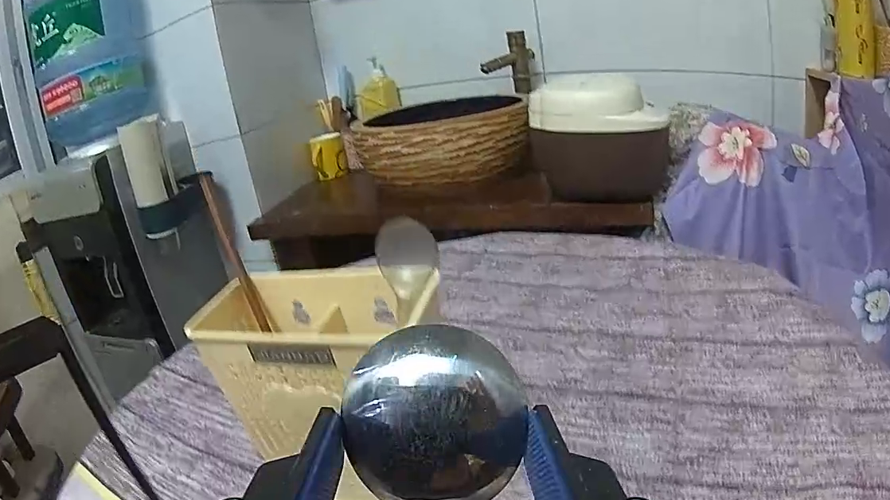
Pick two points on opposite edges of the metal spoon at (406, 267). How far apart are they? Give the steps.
True size ≈ 3.3 cm
Opposite edges: (383, 276), (439, 257)
Size in the image = √((439 - 383)² + (276 - 257)²) = 59 px
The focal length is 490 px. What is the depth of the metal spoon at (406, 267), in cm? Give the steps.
Depth = focal length × true size / size in the image = 490 × 3.3 / 59 = 27.4 cm
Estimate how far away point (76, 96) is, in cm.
73.0
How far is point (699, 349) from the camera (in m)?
0.392
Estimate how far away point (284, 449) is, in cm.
29.8
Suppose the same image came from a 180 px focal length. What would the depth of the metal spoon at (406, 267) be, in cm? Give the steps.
Depth = focal length × true size / size in the image = 180 × 3.3 / 59 = 10.1 cm
